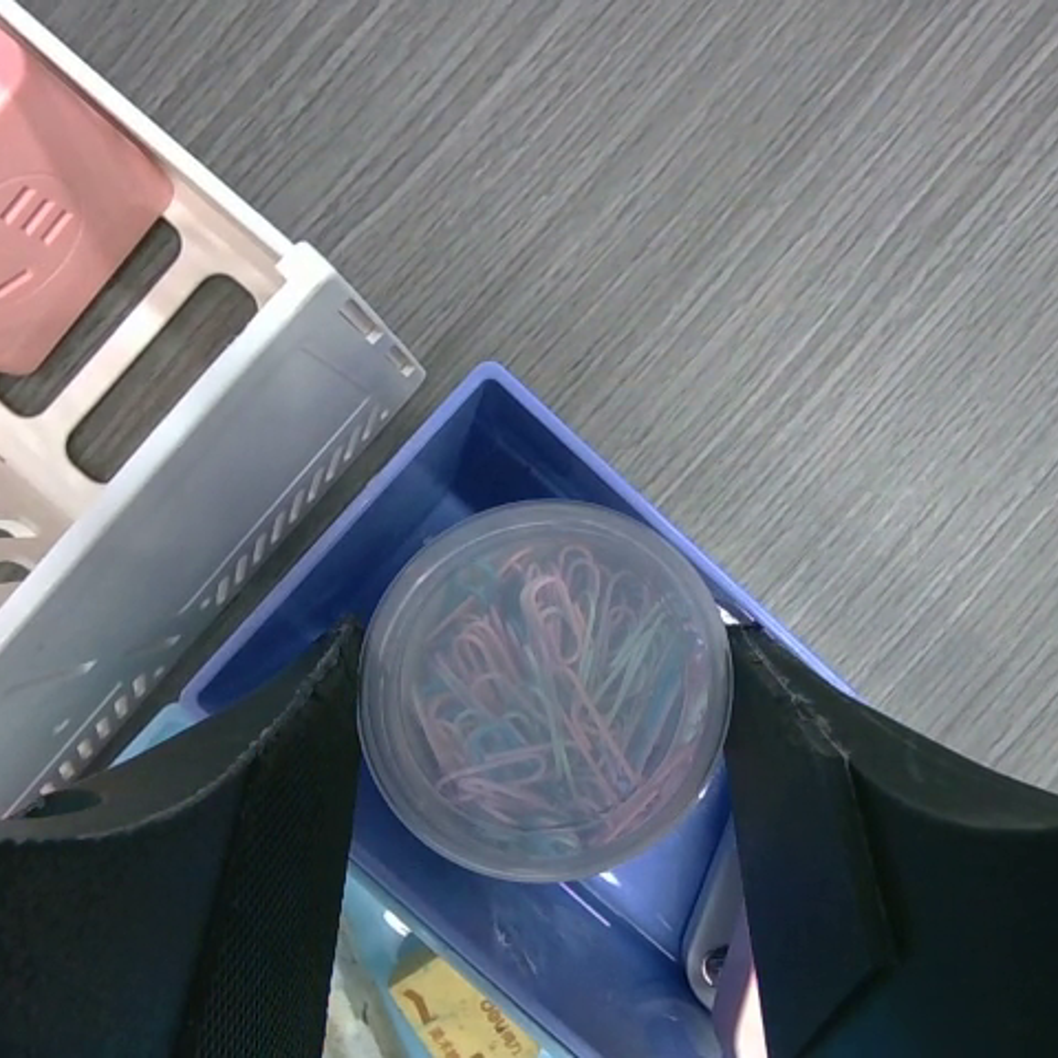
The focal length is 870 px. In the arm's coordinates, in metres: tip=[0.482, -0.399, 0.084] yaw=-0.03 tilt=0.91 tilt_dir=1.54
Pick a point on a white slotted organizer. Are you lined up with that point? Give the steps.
White slotted organizer: pixel (23, 673)
Spot straight below the gripper: (555, 639)
Gap right in the picture ≈ -0.083 m
Gap up in the picture ≈ -0.003 m
Picture right, in the arm's axes = (cos(yaw), sin(yaw)) = (cos(-0.03), sin(-0.03)) = (1.000, -0.030)
Picture up, in the arm's axes = (-sin(yaw), cos(yaw)) = (0.030, 1.000)
Move = gap right * picture right + gap up * picture up = -0.083 * (1.000, -0.030) + (-0.003) * (0.030, 1.000) = (-0.083, -0.001) m
Target = tip + move = (0.482, -0.399) + (-0.083, -0.001) = (0.399, -0.400) m
Length of the move = sqrt((-0.083)^2 + (-0.001)^2) = 0.083 m
Lined up (within 0.02 m)? 0.083 >= 0.02, so no
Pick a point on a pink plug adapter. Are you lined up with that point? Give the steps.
Pink plug adapter: pixel (12, 199)
Spot straight below the gripper: (555, 639)
Gap right in the picture ≈ -0.100 m
Gap up in the picture ≈ 0.080 m
Picture right, in the arm's axes = (cos(yaw), sin(yaw)) = (cos(-0.03), sin(-0.03)) = (1.000, -0.030)
Picture up, in the arm's axes = (-sin(yaw), cos(yaw)) = (0.030, 1.000)
Move = gap right * picture right + gap up * picture up = -0.100 * (1.000, -0.030) + 0.080 * (0.030, 1.000) = (-0.098, 0.083) m
Target = tip + move = (0.482, -0.399) + (-0.098, 0.083) = (0.384, -0.316) m
Length of the move = sqrt((-0.098)^2 + 0.083^2) = 0.128 m
Lined up (within 0.02 m)? 0.128 >= 0.02, so no
